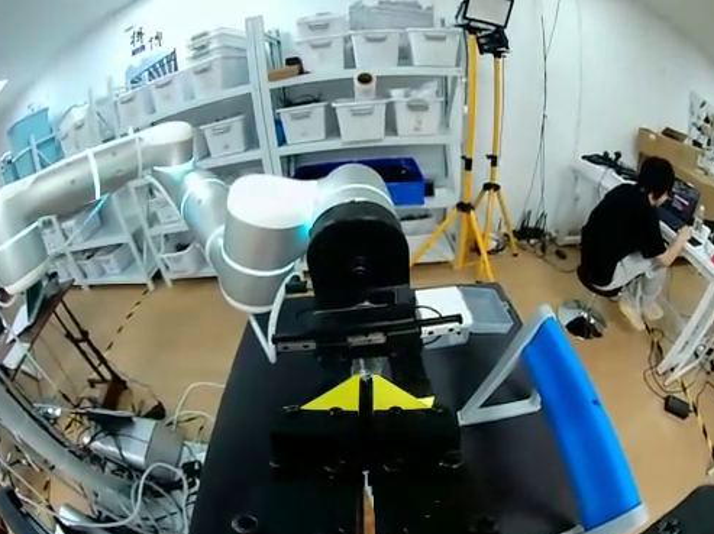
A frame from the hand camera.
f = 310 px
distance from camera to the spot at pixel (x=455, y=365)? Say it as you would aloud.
fifty-nine centimetres

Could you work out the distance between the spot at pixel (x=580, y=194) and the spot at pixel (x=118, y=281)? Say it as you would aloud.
four hundred forty-six centimetres

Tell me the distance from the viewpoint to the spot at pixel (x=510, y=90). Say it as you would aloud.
one hundred eighty-two centimetres

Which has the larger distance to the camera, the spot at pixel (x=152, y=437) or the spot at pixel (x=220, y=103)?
the spot at pixel (x=220, y=103)

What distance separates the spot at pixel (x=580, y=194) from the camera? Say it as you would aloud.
two hundred twenty-five centimetres

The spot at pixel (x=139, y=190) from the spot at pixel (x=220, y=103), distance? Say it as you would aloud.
one hundred six centimetres

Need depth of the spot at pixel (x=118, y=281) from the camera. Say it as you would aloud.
two hundred twenty-eight centimetres

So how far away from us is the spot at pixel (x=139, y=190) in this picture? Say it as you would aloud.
two hundred twelve centimetres

